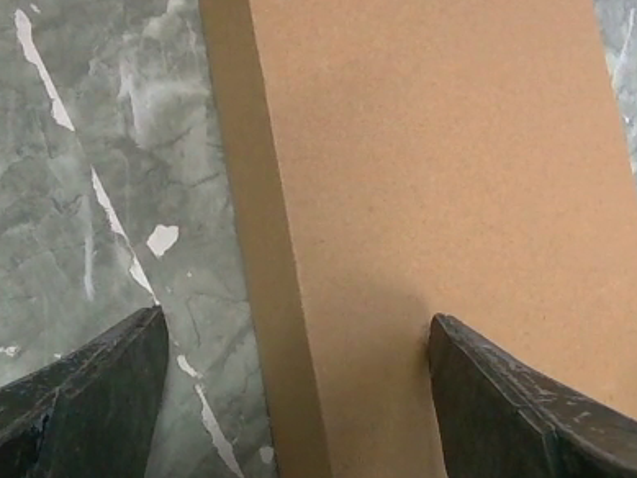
**How far into the scene is the spot at pixel (372, 193), counting from the camera in centimeters? Roughly is fine.**
Approximately 15 centimetres.

**Which is nearest the camera out of the spot at pixel (364, 81) and the spot at pixel (510, 74)?**
The spot at pixel (364, 81).

**Depth reading at the spot at pixel (164, 387) in centimeters? Roughly is fine.**
Approximately 15 centimetres.

**Distance, the spot at pixel (510, 74) to the spot at pixel (596, 92) in centimeters? Roughly is fine.**
Approximately 4 centimetres.

**I'd like the distance from the camera to the spot at pixel (198, 95). (Unit: centimeters) Roughly is fine.**
Approximately 17 centimetres.

**Work out how far the spot at pixel (372, 193) is from the spot at pixel (239, 103). (Unit: centimeters) Roughly is fine.**
Approximately 4 centimetres.

